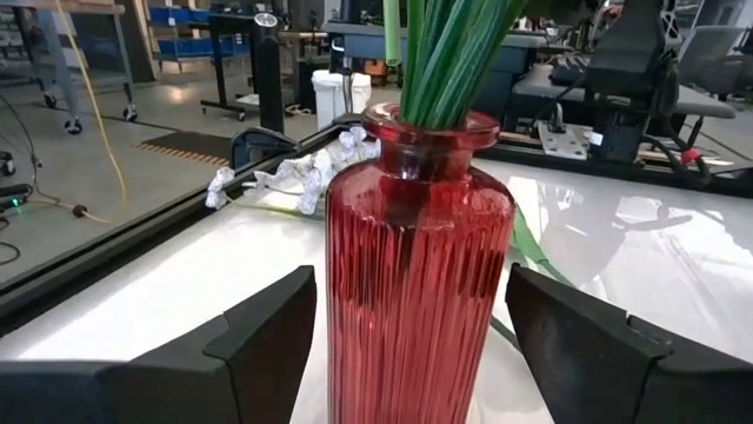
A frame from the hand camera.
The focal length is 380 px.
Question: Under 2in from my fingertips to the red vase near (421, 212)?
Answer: yes

